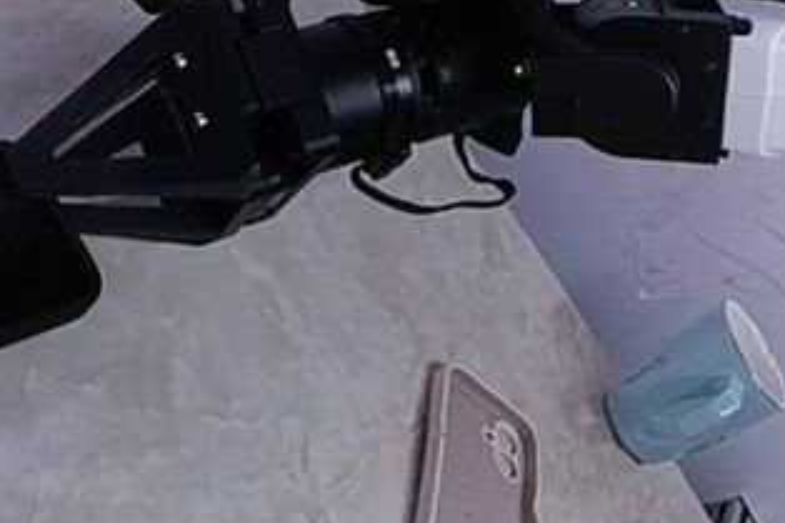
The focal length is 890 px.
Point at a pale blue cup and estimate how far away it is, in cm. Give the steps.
Position in the image: (698, 384)
Edge pixels: (668, 345), (717, 441)
Size in pixels = sqrt((717 - 668)^2 + (441 - 345)^2) = 108 px
True size: about 7.2 cm
Distance = focal length * true size / size in pixels = 890 * 7.2 / 108 = 59.3 cm
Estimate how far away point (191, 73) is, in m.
0.278
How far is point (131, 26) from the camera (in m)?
0.432
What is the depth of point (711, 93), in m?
0.293
